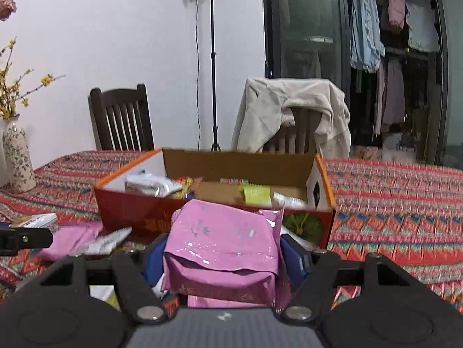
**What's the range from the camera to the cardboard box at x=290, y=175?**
I'd say 48.2 centimeters.

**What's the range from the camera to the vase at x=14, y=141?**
I'd say 44.0 centimeters.

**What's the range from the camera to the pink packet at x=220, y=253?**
I'd say 11.4 centimeters.

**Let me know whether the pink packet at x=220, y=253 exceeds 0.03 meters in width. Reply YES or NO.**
YES

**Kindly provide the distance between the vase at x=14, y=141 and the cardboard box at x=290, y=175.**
Just about 63.6 centimeters.

